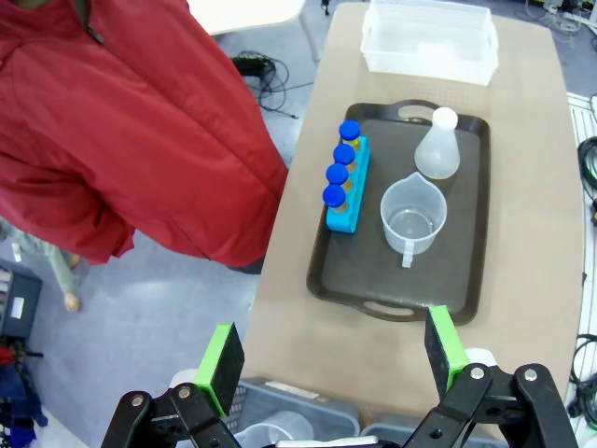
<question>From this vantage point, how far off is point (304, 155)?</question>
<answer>26.4 in.</answer>
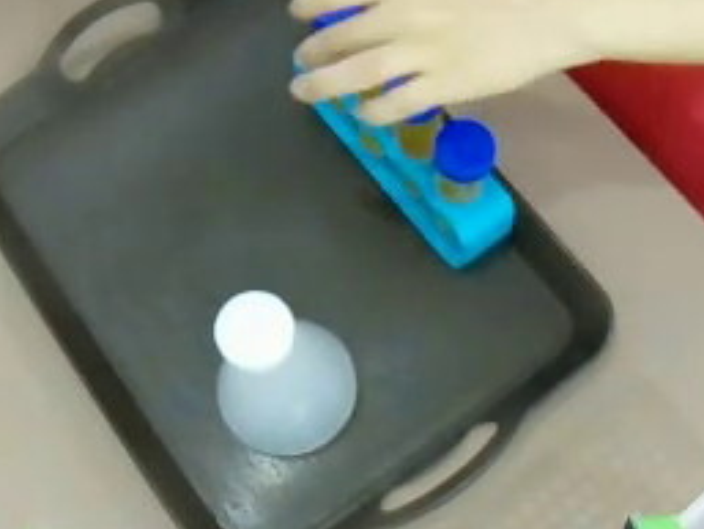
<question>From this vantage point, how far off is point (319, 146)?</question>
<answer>26.0 in.</answer>
